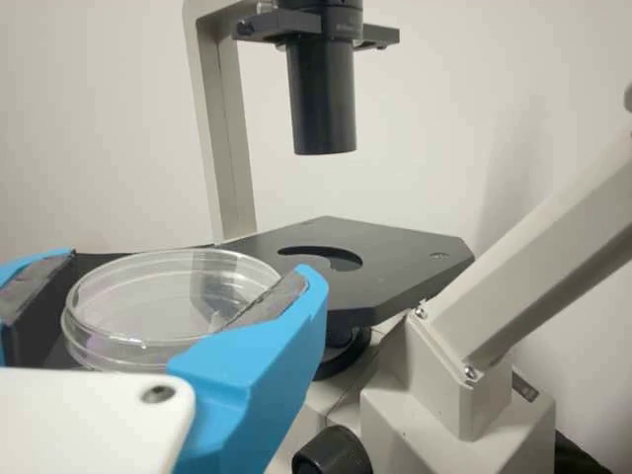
When the point at (397,88) and the point at (576,343) are compared by camera distance, the farther is the point at (397,88).
The point at (577,104) lies at roughly 382 millimeters from the camera.
The camera sees the point at (464,190) at a depth of 466 millimeters.
The point at (381,210) lies at roughly 539 millimeters from the camera.
The point at (397,88) and the point at (381,210) sit about 145 millimeters from each other.
The range from the camera to the point at (611,91) is 364 millimeters.
Looking through the camera, the point at (557,130) is about 397 millimeters away.
